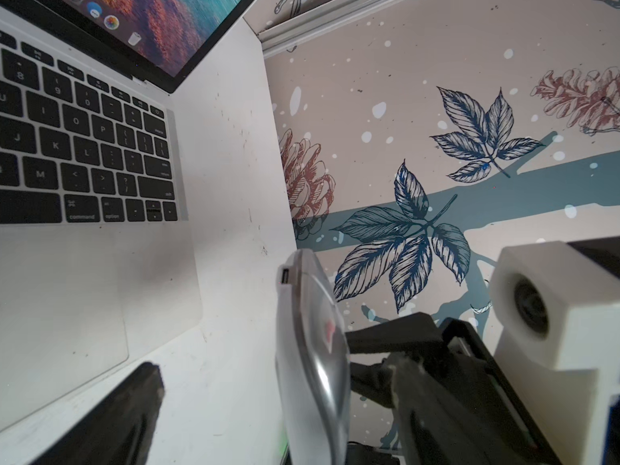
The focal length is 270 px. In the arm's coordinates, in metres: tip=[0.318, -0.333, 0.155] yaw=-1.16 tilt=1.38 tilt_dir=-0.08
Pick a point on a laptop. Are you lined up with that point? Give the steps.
Laptop: pixel (50, 282)
Spot straight below the gripper: (30, 383)
Error right in the picture ≈ -0.012 m (as if seen from straight overhead; perspective puts the point's pixel right of the landing spot)
Error up in the picture ≈ 0.047 m
Picture right, in the arm's axes = (cos(yaw), sin(yaw)) = (cos(-1.16), sin(-1.16)) = (0.399, -0.917)
Picture up, in the arm's axes = (-sin(yaw), cos(yaw)) = (0.917, 0.399)
Move = error right * picture right + error up * picture up = -0.012 * (0.399, -0.917) + 0.047 * (0.917, 0.399) = (0.038, 0.030) m
Target = tip + move = (0.318, -0.333) + (0.038, 0.030) = (0.356, -0.303) m
Distance to move = sqrt(0.038^2 + 0.030^2) = 0.048 m
Lined up (within 0.02 m)? 0.048 >= 0.02, so no
